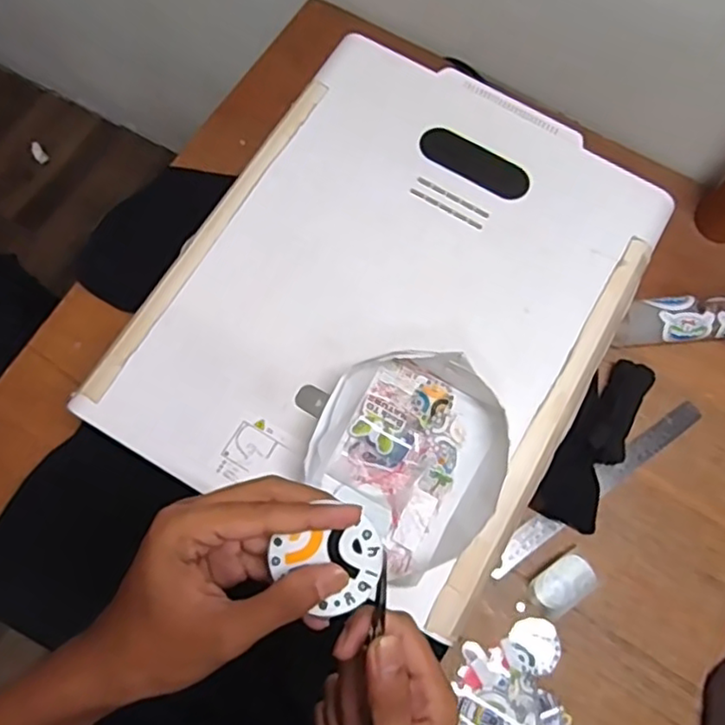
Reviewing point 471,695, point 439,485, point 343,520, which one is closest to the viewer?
point 343,520

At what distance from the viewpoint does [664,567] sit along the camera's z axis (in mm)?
704

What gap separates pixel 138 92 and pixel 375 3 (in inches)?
36.42

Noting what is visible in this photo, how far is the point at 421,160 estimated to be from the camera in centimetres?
65.8

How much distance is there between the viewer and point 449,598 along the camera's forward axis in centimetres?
54.1

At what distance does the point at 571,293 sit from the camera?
61.3 cm

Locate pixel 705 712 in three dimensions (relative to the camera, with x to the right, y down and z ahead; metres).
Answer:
(0.363, 0.370, 0.670)

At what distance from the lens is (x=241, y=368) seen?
1.922 ft

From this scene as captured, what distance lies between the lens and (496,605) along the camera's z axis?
69.7cm

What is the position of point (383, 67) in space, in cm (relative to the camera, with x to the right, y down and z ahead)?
(2.3, -32.0, 68.5)

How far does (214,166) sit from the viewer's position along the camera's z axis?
835mm

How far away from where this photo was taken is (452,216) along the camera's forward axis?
0.642 m

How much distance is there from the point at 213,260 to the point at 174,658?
396mm

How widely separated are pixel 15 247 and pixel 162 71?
61.3 centimetres

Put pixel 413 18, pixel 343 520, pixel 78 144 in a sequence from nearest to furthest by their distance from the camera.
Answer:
pixel 343 520, pixel 413 18, pixel 78 144

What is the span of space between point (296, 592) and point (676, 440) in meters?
0.603

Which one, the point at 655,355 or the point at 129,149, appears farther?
the point at 129,149

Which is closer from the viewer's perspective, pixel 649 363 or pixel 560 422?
pixel 560 422

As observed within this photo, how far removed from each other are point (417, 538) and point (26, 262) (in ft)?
5.110

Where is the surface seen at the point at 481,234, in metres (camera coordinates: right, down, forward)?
(0.119, -0.129, 0.635)

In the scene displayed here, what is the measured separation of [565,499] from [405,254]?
1.107ft

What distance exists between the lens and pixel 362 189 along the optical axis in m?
0.645

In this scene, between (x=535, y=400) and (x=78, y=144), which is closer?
(x=535, y=400)
